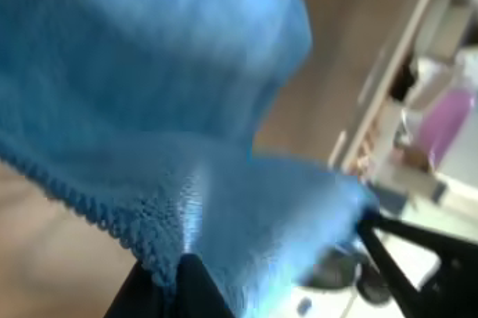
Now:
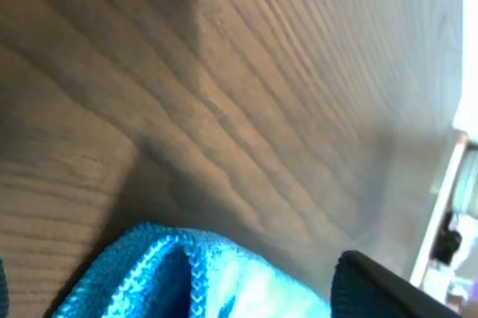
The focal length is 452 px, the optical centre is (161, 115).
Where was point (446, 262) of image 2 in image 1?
[400, 98]
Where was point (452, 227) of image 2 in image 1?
[411, 65]
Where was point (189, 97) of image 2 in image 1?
out of view
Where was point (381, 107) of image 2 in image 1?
out of view
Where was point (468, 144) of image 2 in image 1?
out of view
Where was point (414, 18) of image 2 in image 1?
out of view
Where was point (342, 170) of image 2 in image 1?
out of view
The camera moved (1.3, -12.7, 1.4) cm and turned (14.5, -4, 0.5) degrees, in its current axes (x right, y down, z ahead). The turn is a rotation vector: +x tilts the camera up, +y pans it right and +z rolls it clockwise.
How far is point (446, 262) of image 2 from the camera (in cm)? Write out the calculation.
Same point in image 1: (400, 98)
Lens distortion: small
Without the rotation = (400, 98) rotated by (-14.5, 4, -0.5) degrees = (449, 213)
Disparity in y = 213 - 262 = -49 px
Pixels from centre = 213 - 115 = 98 px
Depth = (focal length * move down - pixels from centre * move ahead) / disparity = (452 * (-12.7) - 98 * 1.4) / (-49) = (-5740.4 - 137.2) / (-49) = -5877.6 / (-49) = 120.0 cm
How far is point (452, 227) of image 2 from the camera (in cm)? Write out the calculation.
Same point in image 1: (411, 65)
Lens distortion: small
Without the rotation = (411, 65) rotated by (-14.5, 4, -0.5) degrees = (455, 178)
Disparity in y = 178 - 227 = -49 px
Pixels from centre = 178 - 115 = 63 px
Depth = (focal length * move down - pixels from centre * move ahead) / disparity = (452 * (-12.7) - 63 * 1.4) / (-49) = (-5740.4 - 88.2) / (-49) = -5828.6 / (-49) = 119.0 cm
